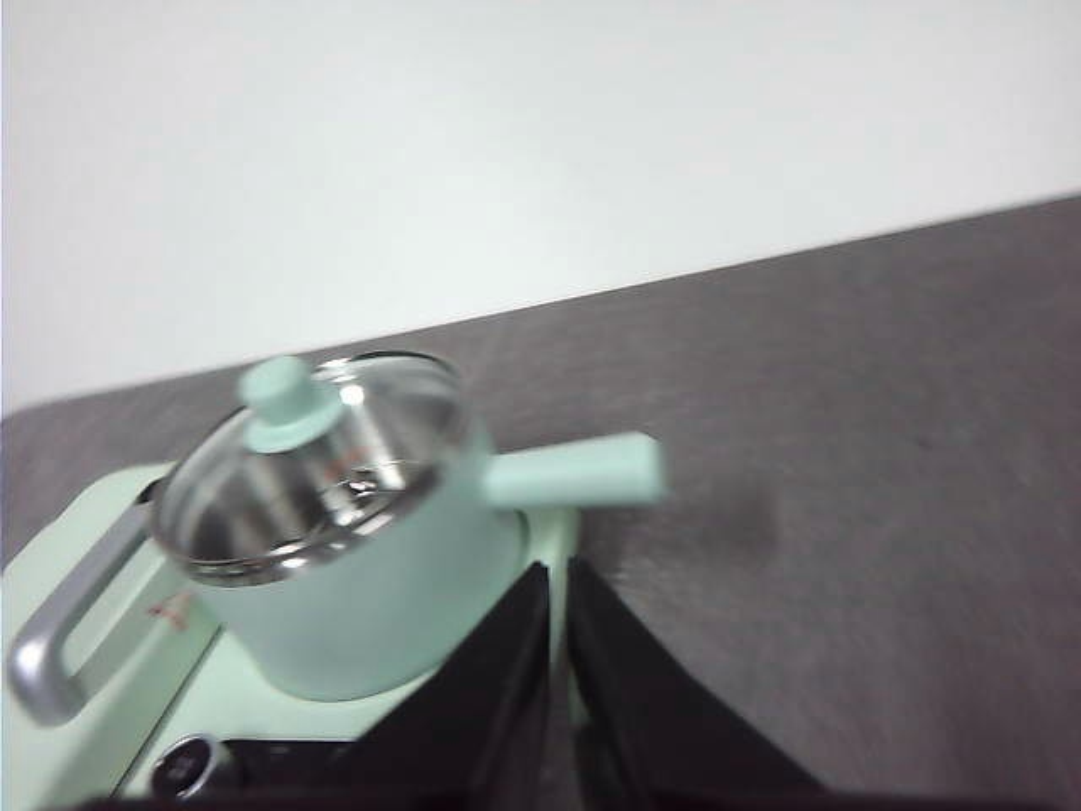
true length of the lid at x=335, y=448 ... 5.9 inches
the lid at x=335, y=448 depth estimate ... 13.4 inches
